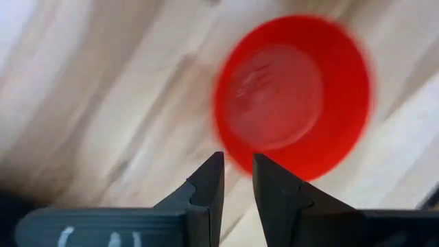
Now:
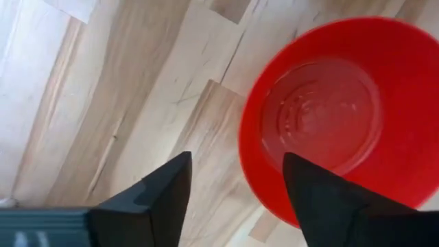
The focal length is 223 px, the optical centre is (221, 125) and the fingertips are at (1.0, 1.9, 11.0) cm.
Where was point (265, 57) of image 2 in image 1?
[237, 36]
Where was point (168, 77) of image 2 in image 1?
[148, 46]
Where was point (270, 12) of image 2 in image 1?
[242, 2]
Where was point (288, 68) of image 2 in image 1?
[253, 50]
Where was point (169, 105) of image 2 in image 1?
[147, 72]
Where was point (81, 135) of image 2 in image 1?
[56, 93]
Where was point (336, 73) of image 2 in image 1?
[289, 59]
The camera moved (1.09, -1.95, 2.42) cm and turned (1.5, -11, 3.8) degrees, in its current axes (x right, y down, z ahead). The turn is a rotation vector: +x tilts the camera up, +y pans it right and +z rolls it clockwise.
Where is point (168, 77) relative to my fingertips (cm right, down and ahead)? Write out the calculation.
In image 1: (148, 46)
Lens distortion: small
Corrected for the turn = (148, 46) rotated by (-1.5, 11, -3.8) degrees = (189, 59)
Shift in x = 189 - 168 = 21 px
Pixels from centre = 189 - 221 = -32 px
Depth = (focal length × move right - pixels from centre × move ahead) / shift = (223 × 1.09 - (-32) × 2.42) / 21 = (243.07 - (-77.44)) / 21 = 320.51 / 21 = 15.3 cm
Right of the camera = (x - centre x) × depth / focal length = (168 - 221) × 15.3 / 223 = -3.6 cm
Down from the camera = (y - centre y) × depth / focal length = (77 - 125) × 15.3 / 223 = -3.3 cm
From the fingertips = (right, down, depth) - fingertips = (-3.6, -3.3, 15.3) - (1.0, 1.9, 11.0) = (-4.6, -5.2, 4.3) cm
Is that point where the fingertips would close? no
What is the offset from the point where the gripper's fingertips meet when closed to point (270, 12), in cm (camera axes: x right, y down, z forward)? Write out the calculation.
In image 1: (242, 2)
Lens distortion: small
Corrected for the turn = (242, 2) rotated by (-1.5, 11, -3.8) degrees = (278, 3)
Shift in y = 3 - 12 = -9 px, too small to triangulate
Estimated depth ≈ 14.4 cm
Right of the camera = (x - centre x) × depth / focal length = (270 - 221) × 14.4 / 223 = 3.2 cm
Down from the camera = (y - centre y) × depth / focal length = (12 - 125) × 14.4 / 223 = -7.3 cm
From the fingertips = (right, down, depth) - fingertips = (3.2, -7.3, 14.4) - (1.0, 1.9, 11.0) = (2.2, -9.2, 3.4) cm
Is that point where the fingertips would close? no
